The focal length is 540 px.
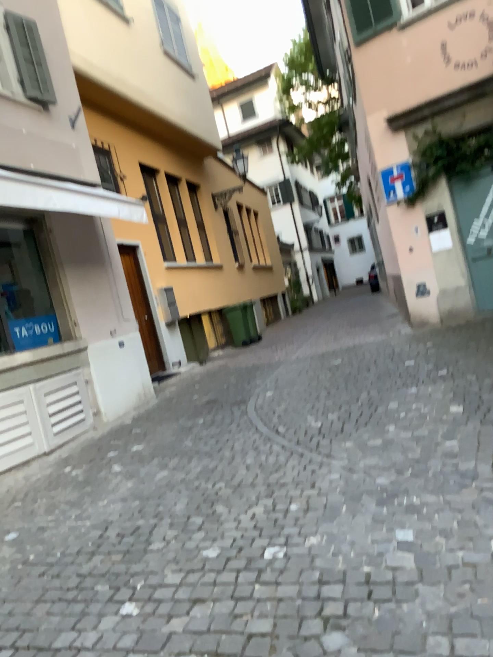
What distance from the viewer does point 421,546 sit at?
2521 millimetres

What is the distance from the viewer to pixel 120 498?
3.83 m

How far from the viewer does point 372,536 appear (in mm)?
2689

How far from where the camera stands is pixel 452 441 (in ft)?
11.7

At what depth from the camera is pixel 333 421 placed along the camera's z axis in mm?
4605

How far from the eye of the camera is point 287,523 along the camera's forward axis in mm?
3002

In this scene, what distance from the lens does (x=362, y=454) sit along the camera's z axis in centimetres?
382

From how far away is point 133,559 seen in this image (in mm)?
2934

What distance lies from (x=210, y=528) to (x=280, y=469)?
90 centimetres

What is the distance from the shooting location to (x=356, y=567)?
246 cm

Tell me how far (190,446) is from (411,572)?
100 inches

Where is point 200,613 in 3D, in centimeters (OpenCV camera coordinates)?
(-19, 122, 227)

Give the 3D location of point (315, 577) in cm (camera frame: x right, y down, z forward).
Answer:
(32, 115, 243)

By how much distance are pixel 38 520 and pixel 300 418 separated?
7.35 feet

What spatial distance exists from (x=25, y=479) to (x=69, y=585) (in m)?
2.18

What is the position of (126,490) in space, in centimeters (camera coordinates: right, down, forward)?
(-87, 123, 397)
